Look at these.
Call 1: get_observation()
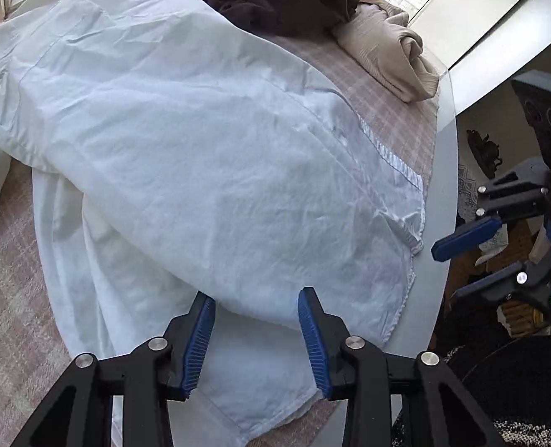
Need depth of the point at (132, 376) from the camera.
55 mm
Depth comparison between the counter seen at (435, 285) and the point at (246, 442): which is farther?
The counter seen at (435, 285)
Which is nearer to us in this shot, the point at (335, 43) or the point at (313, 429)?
The point at (313, 429)
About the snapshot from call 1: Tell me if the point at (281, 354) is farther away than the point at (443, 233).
No
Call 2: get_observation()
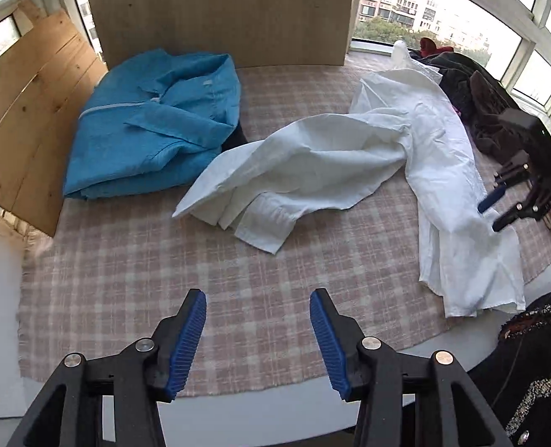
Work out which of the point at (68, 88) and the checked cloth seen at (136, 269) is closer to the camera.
The checked cloth seen at (136, 269)
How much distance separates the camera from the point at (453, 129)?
370 mm
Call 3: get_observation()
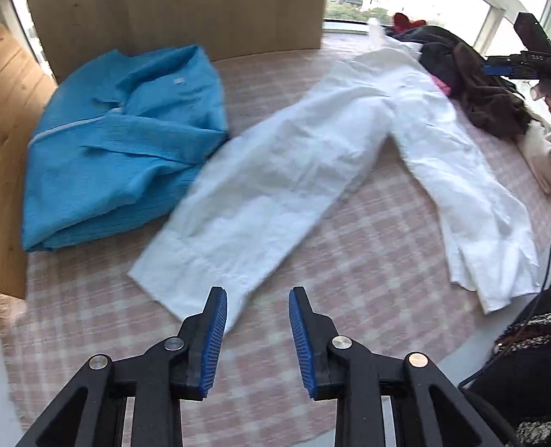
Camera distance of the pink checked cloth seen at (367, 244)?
265 mm
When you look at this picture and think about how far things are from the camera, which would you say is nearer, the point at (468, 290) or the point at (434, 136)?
The point at (468, 290)
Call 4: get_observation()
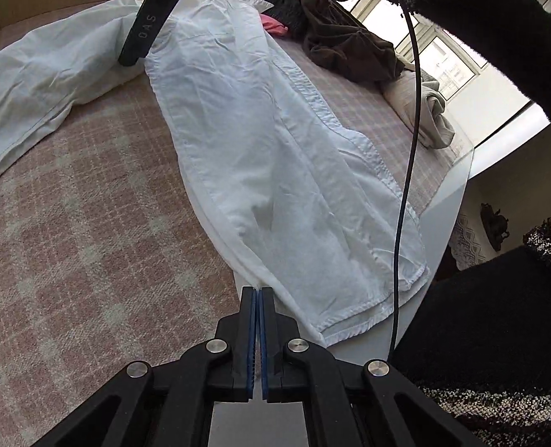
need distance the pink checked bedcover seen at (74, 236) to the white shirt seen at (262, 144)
147 mm
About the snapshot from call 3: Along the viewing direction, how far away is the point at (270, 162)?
254 mm
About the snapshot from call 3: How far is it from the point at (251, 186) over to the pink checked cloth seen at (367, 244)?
138 mm
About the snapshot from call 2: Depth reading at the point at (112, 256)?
275 mm
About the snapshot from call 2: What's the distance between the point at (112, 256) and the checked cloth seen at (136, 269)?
43 mm
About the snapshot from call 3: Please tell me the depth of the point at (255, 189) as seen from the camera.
252 mm
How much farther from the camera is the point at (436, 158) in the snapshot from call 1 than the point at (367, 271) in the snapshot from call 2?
44 mm
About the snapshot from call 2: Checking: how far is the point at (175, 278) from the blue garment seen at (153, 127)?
191 mm
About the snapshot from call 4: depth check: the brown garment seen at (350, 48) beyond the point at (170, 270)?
Yes
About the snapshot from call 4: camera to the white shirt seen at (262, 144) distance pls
187 mm
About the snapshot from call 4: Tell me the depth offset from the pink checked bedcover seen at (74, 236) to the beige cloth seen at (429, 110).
300 mm
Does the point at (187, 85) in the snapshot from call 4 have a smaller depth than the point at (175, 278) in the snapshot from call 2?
Yes
